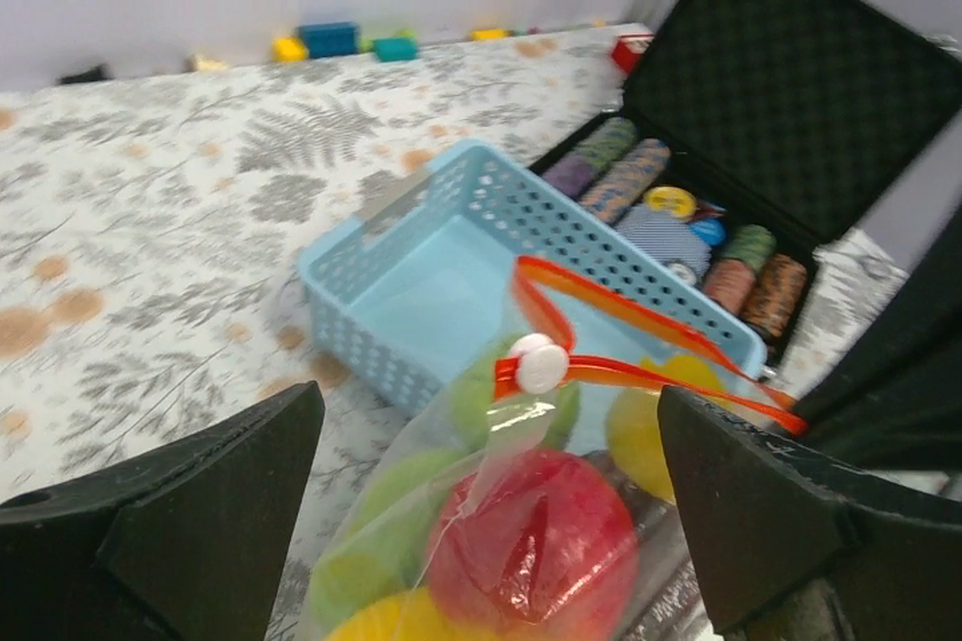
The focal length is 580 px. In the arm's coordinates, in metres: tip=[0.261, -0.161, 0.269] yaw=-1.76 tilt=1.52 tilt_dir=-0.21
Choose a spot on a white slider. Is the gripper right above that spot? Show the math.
White slider: pixel (541, 370)
Going straight down, the gripper lands at: (377, 600)
Error right in the picture ≈ 0.014 m
Error up in the picture ≈ 0.011 m
Picture right, in the arm's axes = (cos(yaw), sin(yaw)) = (cos(-1.76), sin(-1.76)) = (-0.188, -0.982)
Picture up, in the arm's axes = (-sin(yaw), cos(yaw)) = (0.982, -0.188)
Move = error right · picture right + error up · picture up = 0.014 · (-0.188, -0.982) + 0.011 · (0.982, -0.188) = (0.008, -0.016) m
New position = tip + move = (0.261, -0.161) + (0.008, -0.016) = (0.269, -0.177) m
Distance to move = √(0.008² + (-0.016)²) = 0.018 m
Lined up (within 0.02 m)? 0.018 < 0.02, so yes
